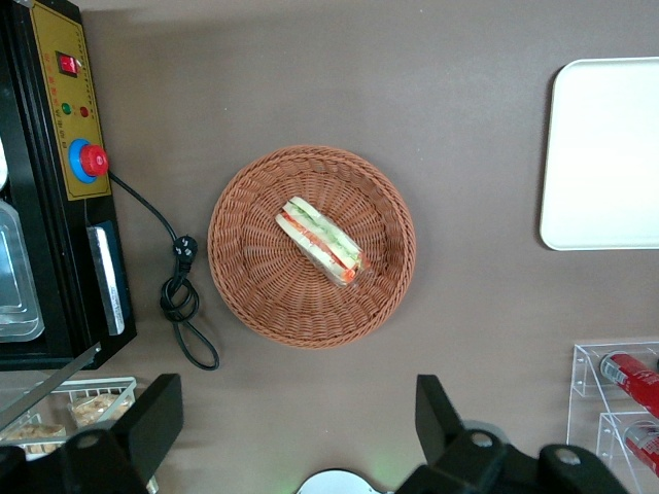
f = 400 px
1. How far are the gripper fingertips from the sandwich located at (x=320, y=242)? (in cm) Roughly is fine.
36
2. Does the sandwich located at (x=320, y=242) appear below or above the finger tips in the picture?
above
